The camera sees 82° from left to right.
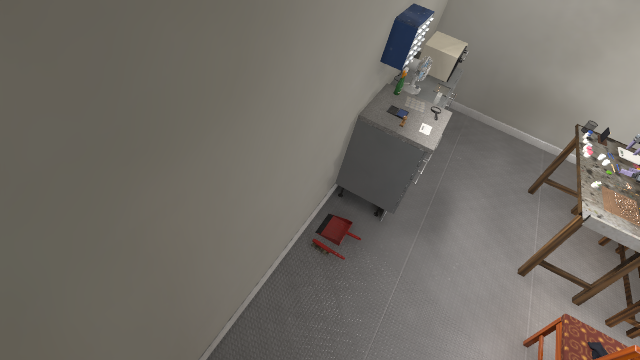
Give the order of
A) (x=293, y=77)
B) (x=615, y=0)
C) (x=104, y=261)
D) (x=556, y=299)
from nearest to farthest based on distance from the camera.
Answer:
1. (x=104, y=261)
2. (x=293, y=77)
3. (x=556, y=299)
4. (x=615, y=0)

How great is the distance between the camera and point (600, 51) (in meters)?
3.741

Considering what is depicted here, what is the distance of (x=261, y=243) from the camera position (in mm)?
2046

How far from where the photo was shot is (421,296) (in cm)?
271.6

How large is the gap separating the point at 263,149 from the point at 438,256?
2111 mm

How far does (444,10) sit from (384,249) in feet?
9.542

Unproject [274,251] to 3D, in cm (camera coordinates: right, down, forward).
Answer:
(-29.7, 46.7, 241.8)

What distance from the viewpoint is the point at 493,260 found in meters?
3.108

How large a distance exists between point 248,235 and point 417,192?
7.053 feet

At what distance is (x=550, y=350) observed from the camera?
103.45 inches

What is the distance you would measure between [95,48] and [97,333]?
788mm

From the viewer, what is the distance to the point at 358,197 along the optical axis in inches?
129.70

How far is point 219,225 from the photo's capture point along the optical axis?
140.1cm

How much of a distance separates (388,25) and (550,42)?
8.679 ft

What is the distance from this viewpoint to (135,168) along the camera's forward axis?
32.47 inches

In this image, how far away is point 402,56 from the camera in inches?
95.08

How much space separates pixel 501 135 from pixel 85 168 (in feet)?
15.520

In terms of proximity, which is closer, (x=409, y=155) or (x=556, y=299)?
(x=409, y=155)

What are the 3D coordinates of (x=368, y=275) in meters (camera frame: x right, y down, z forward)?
(0.360, 0.708, 2.747)

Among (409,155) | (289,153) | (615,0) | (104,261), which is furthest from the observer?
(615,0)

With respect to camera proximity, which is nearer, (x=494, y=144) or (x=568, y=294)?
(x=568, y=294)

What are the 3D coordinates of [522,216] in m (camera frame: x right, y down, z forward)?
(1.957, 0.353, 3.579)
